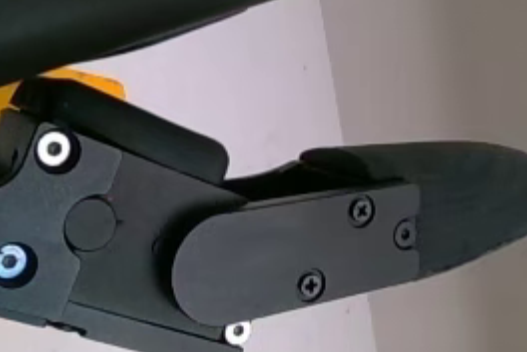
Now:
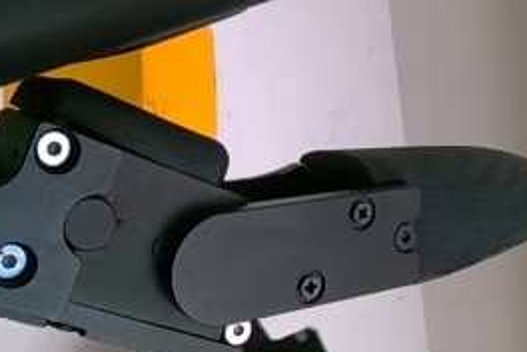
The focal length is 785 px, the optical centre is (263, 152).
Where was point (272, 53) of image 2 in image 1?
[202, 82]
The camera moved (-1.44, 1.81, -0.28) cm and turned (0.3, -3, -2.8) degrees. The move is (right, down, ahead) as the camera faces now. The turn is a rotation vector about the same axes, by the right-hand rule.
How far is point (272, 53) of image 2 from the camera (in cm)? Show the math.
Match in image 1: (202, 82)
Lens distortion: small
Corrected for the turn = (202, 82) rotated by (-0.3, 3, 2.8) degrees = (247, 84)
Shift in y = 84 - 53 = 31 px
Pixels from centre = 84 - 152 = -68 px
Depth = (focal length * move down - pixels from centre * move ahead) / shift = (785 * 1.81 - (-68) * (-0.28)) / 31 = (1420.85 - 19.04) / 31 = 1401.81 / 31 = 45.2 cm
